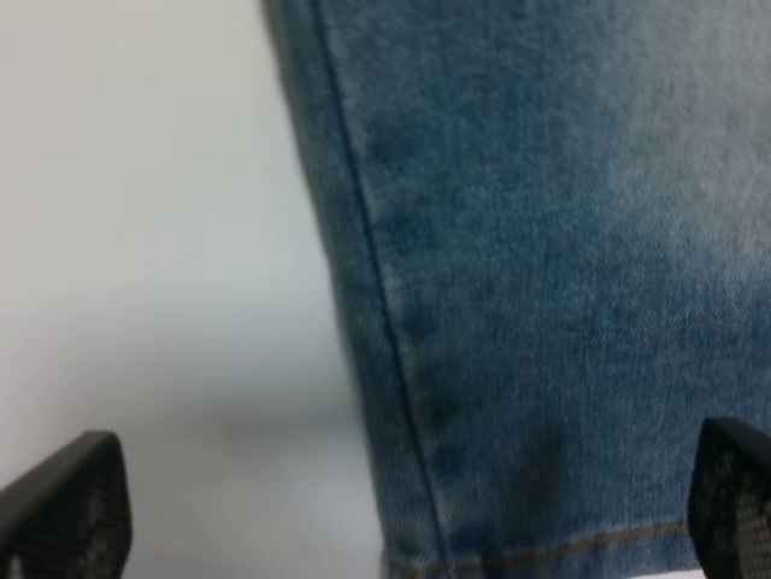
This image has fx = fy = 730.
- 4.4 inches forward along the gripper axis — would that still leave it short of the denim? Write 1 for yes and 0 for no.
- 0
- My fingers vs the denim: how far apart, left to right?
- 1.2 inches to the right
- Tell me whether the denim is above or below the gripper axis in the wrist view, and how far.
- 1.5 inches up
